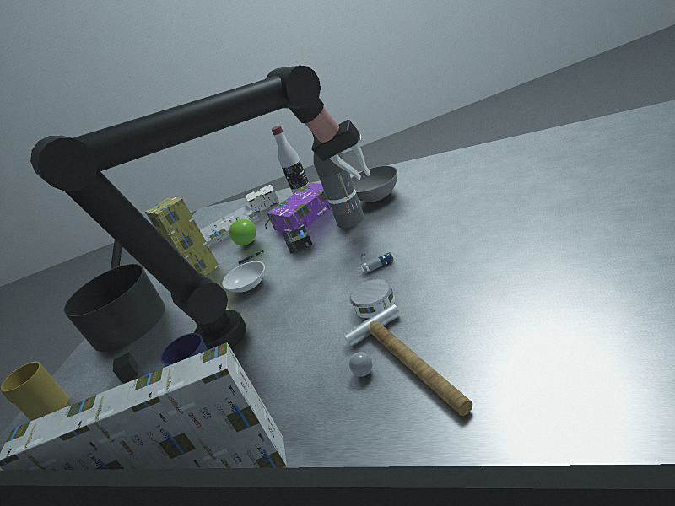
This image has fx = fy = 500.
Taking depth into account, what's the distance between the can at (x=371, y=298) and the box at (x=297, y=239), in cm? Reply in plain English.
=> I'd say 38.4 cm.
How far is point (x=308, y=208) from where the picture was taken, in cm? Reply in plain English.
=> Roughly 139.0 cm.
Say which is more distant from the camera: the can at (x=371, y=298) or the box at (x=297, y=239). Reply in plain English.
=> It's the box.
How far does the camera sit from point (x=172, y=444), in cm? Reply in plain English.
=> Maybe 67.8 cm.
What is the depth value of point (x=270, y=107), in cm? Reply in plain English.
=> Its depth is about 100.4 cm.
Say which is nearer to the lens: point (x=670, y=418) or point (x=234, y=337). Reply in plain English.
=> Point (x=670, y=418) is closest.
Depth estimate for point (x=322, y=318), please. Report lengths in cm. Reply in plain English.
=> I'd say 101.7 cm.
